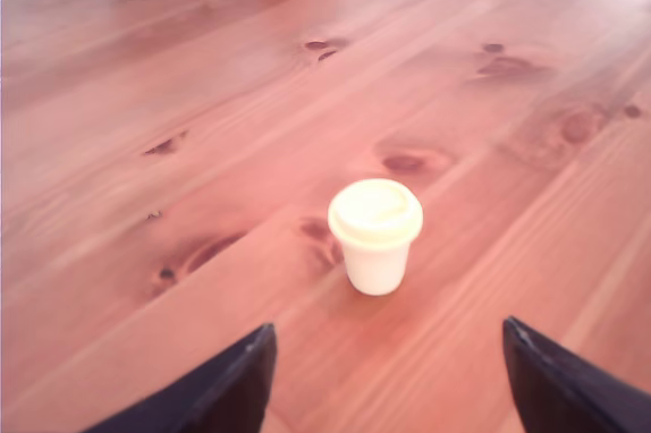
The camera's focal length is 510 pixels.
the pale beige coffee capsule - width = 33 millimeters
object length the pale beige coffee capsule = 46 millimeters
